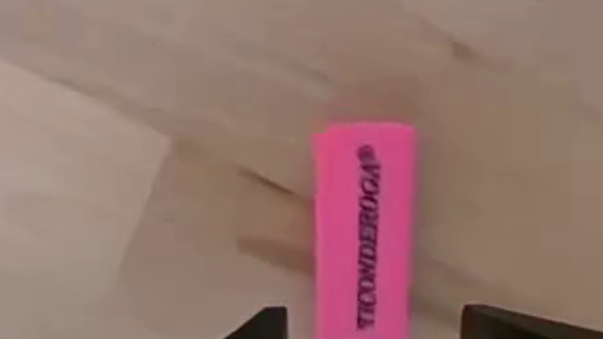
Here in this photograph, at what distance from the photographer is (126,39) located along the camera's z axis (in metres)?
0.138

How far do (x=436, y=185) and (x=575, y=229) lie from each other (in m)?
0.036

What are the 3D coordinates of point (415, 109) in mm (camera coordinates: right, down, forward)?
(26, -13, 141)

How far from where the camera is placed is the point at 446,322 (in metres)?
0.153

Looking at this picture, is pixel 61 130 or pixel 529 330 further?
pixel 61 130

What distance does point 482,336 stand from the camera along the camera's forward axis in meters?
0.100

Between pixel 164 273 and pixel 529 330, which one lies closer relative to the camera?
pixel 529 330

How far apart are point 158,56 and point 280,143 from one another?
0.106ft

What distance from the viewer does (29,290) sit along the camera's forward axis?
0.151 meters

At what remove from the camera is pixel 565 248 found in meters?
0.148

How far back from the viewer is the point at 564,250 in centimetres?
14.8

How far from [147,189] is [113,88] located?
0.024 meters

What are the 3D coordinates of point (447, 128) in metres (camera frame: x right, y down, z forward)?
(0.033, -0.009, 0.142)

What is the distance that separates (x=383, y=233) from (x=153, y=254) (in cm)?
5.6

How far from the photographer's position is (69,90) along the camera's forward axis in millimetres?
140

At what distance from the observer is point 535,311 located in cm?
15.2
